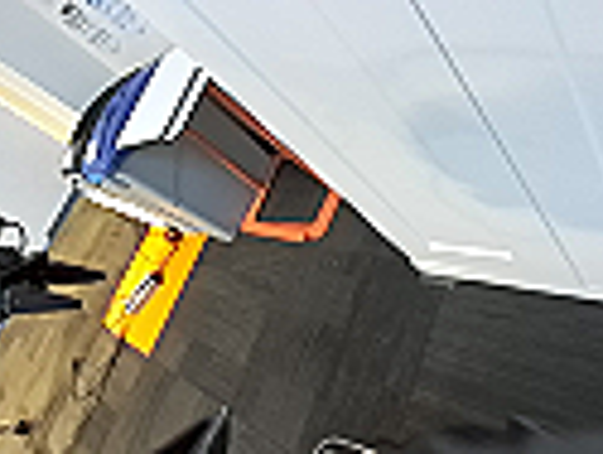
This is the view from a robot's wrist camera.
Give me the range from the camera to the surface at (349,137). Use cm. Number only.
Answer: 71.4
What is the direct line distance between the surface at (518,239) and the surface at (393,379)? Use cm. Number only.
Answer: 49.4
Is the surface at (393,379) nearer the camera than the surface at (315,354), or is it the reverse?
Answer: surface at (393,379)
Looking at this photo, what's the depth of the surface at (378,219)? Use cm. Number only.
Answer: 100.8
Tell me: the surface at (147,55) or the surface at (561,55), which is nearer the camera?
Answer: surface at (561,55)
